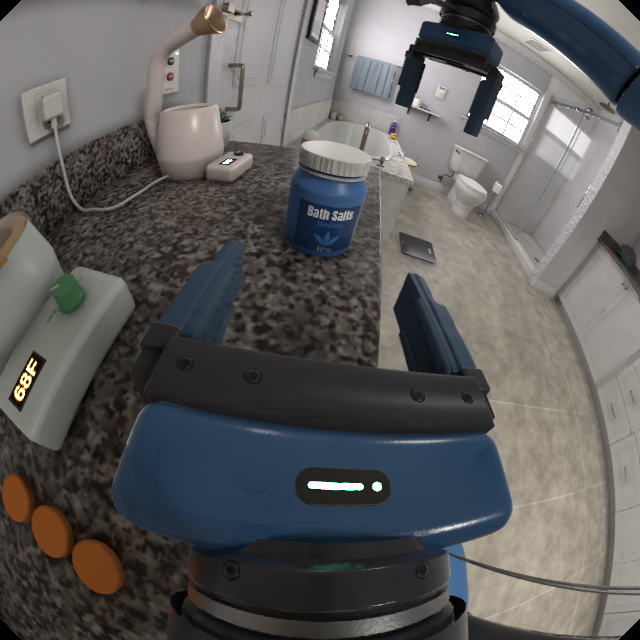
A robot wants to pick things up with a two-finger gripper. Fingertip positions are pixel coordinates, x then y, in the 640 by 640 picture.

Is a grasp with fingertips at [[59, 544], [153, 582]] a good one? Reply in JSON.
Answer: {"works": false, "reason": "blocked"}

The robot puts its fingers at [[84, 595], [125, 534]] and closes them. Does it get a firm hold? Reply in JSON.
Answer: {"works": true}

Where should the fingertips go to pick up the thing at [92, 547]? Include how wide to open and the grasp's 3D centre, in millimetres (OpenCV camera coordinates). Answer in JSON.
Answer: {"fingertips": [[95, 528], [107, 601]], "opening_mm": 57, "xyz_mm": [-142, 160, 71]}

